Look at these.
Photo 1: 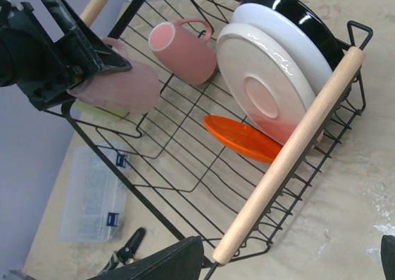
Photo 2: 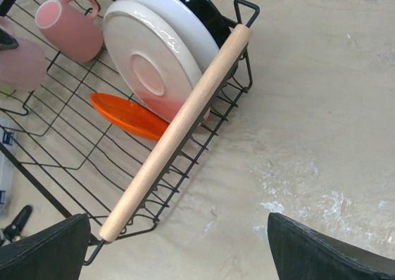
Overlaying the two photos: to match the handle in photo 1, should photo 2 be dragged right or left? Right.
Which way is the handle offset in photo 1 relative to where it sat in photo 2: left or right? Right.
